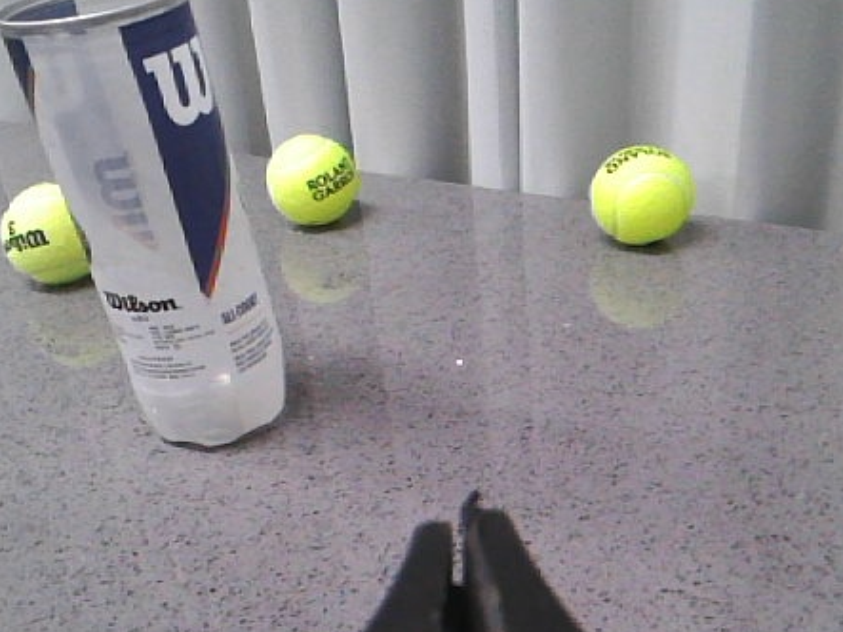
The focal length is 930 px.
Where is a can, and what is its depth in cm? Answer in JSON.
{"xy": [103, 48], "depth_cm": 34.3}
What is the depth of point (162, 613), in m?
0.361
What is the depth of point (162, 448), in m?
0.459
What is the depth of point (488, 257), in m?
0.646
